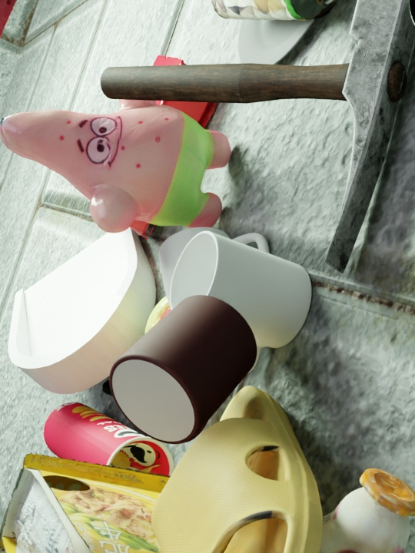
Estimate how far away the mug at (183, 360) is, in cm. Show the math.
Opposite edges: (132, 424), (243, 318)
Actual span ≈ 11.1 cm
Apparent span = √((243 − 132)² + (424 − 318)²) = 153 px
Focal length ≈ 710 px
Distance = focal length × actual span / apparent span = 710 × 11.1 / 153 = 51.5 cm
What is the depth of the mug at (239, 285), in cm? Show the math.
Opposite edges: (160, 249), (306, 317)
Actual span ≈ 13.2 cm
Apparent span = √((306 − 160)² + (317 − 249)²) = 161 px
Distance = focal length × actual span / apparent span = 710 × 13.2 / 161 = 58.2 cm
